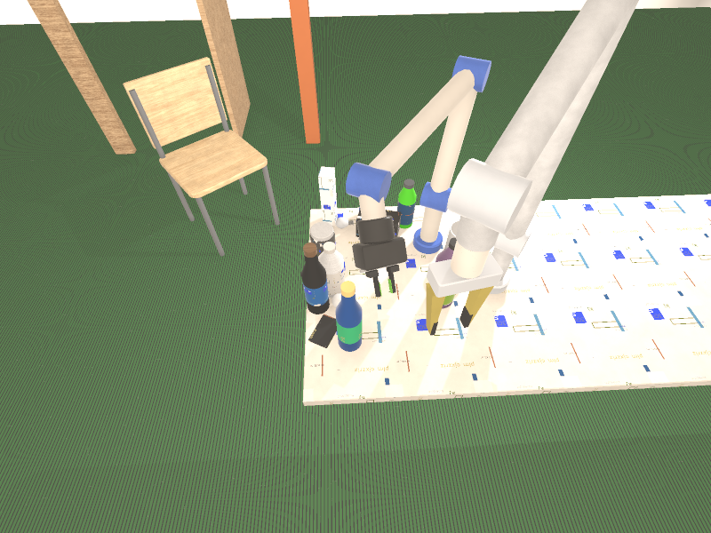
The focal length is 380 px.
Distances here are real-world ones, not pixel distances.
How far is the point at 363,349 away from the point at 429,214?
0.405m

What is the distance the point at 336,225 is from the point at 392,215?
180 millimetres

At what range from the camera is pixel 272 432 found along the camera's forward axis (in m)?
1.571

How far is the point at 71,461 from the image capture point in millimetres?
1507

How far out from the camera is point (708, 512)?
1386mm

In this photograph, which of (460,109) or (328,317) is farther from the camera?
(328,317)

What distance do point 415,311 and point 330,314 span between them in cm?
22.6

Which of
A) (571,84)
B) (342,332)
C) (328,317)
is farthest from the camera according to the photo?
(328,317)

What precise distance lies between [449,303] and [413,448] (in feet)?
2.713

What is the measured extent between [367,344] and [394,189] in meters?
1.758

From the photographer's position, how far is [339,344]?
93.0cm

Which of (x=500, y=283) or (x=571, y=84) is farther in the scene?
(x=500, y=283)

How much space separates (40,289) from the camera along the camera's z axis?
6.695 feet

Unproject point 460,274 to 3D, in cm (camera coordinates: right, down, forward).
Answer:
(14.8, 1.1, 53.4)

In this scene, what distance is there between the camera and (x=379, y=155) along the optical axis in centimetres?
75.6

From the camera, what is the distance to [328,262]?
0.935 m

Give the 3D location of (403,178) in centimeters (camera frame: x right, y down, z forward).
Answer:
(32.8, -61.0, 261.6)

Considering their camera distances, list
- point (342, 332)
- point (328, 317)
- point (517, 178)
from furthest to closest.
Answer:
point (328, 317) → point (342, 332) → point (517, 178)

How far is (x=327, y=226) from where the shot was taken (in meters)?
1.018

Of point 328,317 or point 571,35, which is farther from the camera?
point 328,317

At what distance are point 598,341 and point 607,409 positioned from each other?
92.4 cm

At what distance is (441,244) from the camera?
1.128 meters

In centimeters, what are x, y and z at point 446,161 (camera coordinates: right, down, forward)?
(22.6, -26.1, 94.1)
